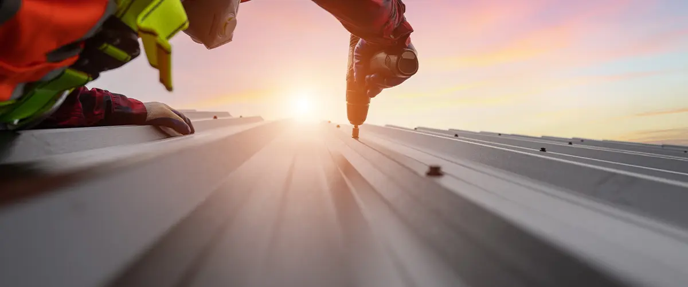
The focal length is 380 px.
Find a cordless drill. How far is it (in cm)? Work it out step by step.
Pixel: (376, 65)
Endpoints: (346, 112), (401, 49)
Size in pixels = sqrt((401 - 346)^2 + (112 - 49)^2) = 84 px
Real size ≈ 17.7 cm
Distance from the camera = focal length * real size / size in pixels = 380 * 17.7 / 84 = 80.1 cm
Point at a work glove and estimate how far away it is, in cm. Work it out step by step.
Pixel: (368, 76)
Endpoints: (364, 40), (379, 93)
Size in pixels = sqrt((379 - 364)^2 + (93 - 40)^2) = 55 px
Real size ≈ 12.2 cm
Distance from the camera = focal length * real size / size in pixels = 380 * 12.2 / 55 = 84.3 cm
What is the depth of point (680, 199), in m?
0.362
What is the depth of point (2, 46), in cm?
30.8
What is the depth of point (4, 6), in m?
0.293
